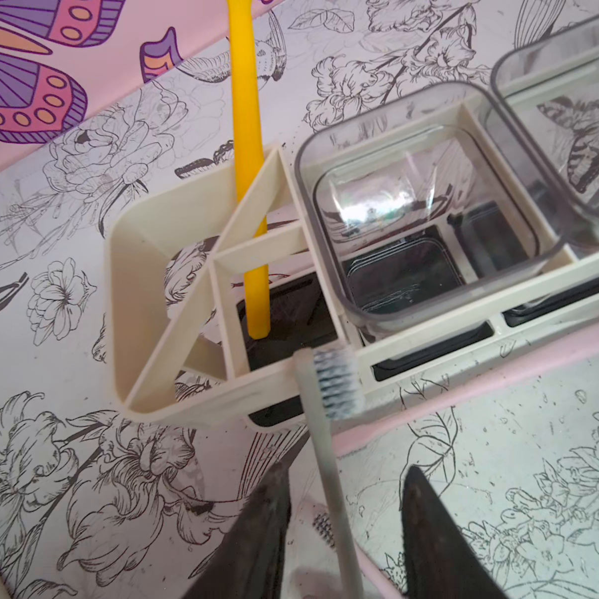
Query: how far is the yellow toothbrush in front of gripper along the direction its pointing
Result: 6.1 cm
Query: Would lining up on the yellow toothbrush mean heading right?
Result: no
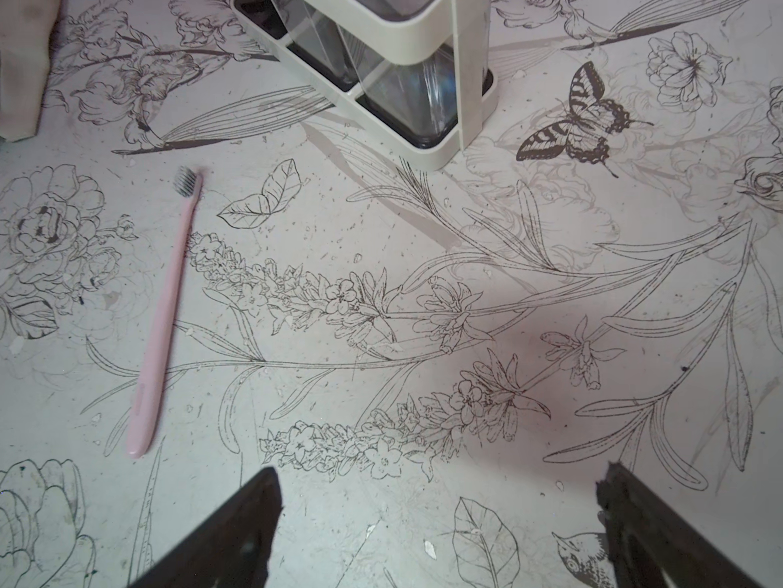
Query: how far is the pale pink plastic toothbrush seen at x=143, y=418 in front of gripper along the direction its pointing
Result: 8.8 cm
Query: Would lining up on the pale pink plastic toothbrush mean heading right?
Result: no
